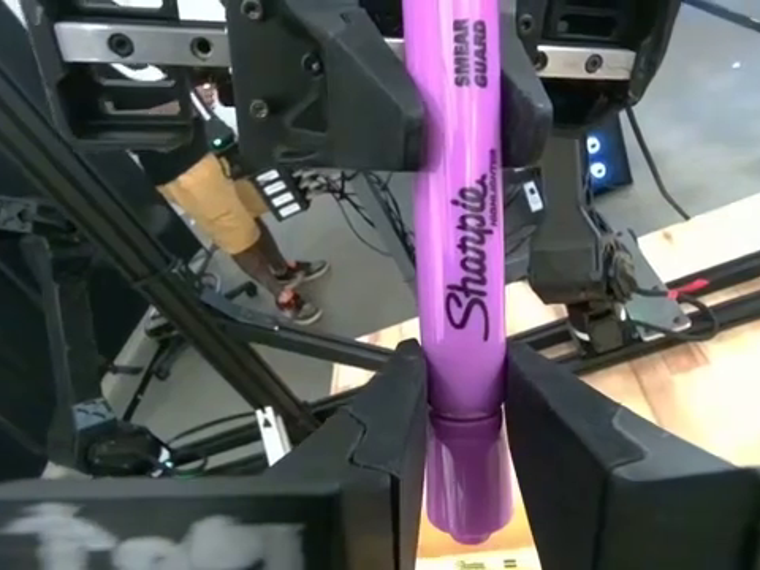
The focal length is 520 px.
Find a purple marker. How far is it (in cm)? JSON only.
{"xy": [453, 60], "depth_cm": 8.8}
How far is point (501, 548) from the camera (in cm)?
43.6
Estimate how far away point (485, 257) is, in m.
0.09
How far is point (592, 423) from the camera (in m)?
0.07
